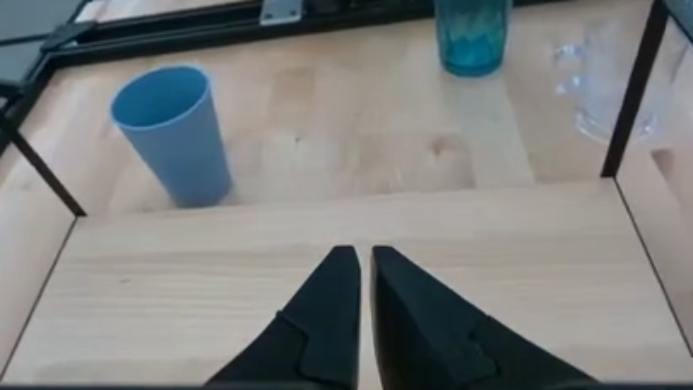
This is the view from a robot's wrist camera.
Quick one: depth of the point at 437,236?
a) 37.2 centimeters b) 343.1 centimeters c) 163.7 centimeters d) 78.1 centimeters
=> a
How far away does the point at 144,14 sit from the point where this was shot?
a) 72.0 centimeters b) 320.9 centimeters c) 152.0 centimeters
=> a
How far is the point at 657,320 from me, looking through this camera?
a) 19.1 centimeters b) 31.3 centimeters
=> b
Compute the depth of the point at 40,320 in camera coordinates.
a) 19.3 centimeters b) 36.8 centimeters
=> b
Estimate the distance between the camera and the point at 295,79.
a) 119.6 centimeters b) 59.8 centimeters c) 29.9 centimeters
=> b
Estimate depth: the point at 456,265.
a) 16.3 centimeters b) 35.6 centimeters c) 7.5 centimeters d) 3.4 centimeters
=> b
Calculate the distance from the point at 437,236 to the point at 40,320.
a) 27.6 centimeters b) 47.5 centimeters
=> a
